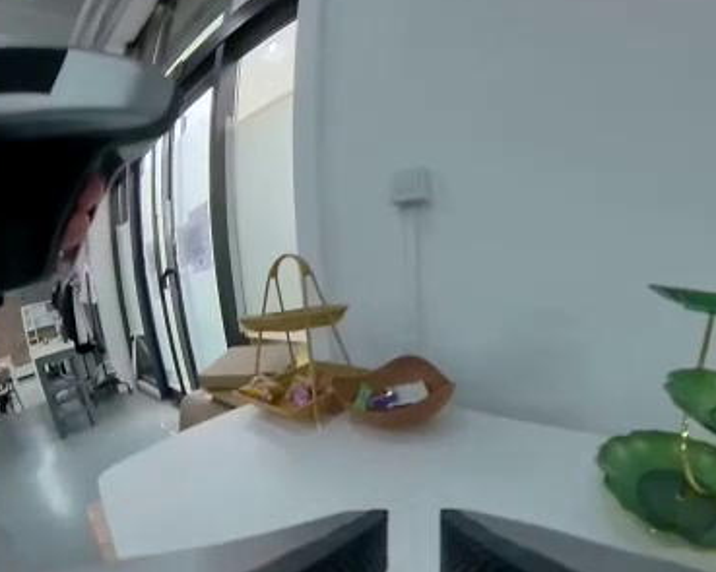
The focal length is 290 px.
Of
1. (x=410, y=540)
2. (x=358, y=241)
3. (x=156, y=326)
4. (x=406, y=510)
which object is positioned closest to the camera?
(x=410, y=540)

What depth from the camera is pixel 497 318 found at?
0.600 meters

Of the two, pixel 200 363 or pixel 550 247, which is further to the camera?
pixel 200 363

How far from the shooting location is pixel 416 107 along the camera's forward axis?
0.699 metres

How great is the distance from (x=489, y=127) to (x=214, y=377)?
96.4cm

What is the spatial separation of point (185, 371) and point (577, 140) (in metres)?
2.786

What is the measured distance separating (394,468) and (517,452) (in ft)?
0.657

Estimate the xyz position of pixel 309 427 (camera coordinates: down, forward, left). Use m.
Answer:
(0.275, 0.540, 0.104)

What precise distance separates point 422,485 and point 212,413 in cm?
72.8

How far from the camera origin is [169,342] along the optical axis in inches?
93.27

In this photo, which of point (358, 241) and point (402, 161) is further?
point (358, 241)

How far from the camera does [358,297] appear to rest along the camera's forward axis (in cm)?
82.8

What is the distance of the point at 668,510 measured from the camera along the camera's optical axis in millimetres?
152

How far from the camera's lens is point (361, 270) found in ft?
2.673

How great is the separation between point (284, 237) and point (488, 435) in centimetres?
129.9

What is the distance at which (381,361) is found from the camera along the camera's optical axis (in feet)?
2.599

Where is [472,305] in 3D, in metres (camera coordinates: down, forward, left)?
(0.037, 0.635, -0.257)

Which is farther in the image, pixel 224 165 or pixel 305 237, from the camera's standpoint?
pixel 224 165

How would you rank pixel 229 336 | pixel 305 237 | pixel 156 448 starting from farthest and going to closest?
pixel 229 336
pixel 305 237
pixel 156 448

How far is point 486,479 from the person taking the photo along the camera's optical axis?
317 mm

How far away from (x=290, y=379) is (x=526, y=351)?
57.9 cm

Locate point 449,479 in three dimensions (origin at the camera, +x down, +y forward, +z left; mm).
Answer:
(265, 332, -121)

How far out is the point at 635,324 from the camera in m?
0.424
